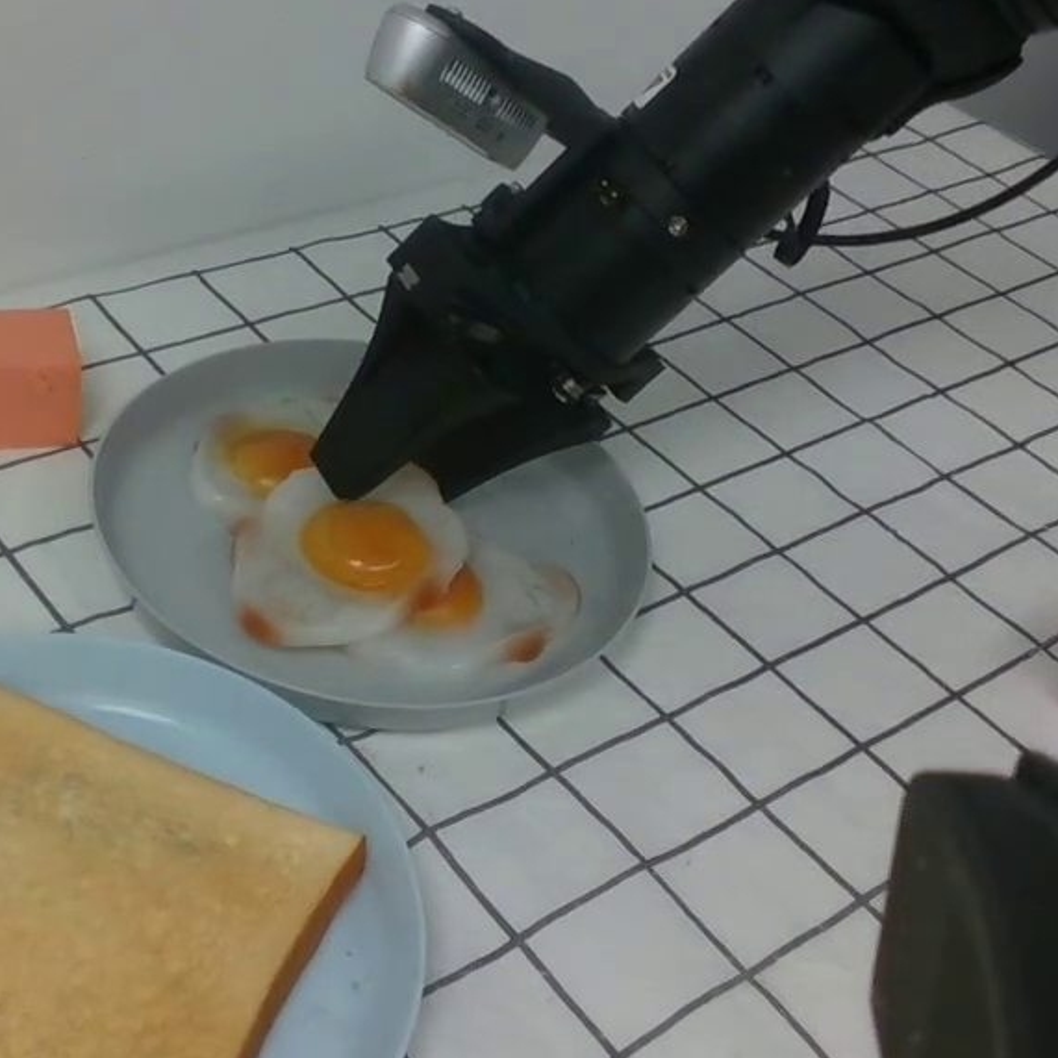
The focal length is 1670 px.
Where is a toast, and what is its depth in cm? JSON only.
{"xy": [30, 968], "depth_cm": 38.9}
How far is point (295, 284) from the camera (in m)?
0.685
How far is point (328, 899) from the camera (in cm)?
42.0
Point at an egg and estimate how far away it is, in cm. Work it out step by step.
Position in the image: (336, 560)
Edge pixels: (234, 557), (466, 557)
Apparent size = 466 - 234 = 232 px
Real size ≈ 7.4 cm
Distance from the camera = focal length * real size / apparent size = 1670 * 7.4 / 232 = 53.3 cm
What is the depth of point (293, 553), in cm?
53.0
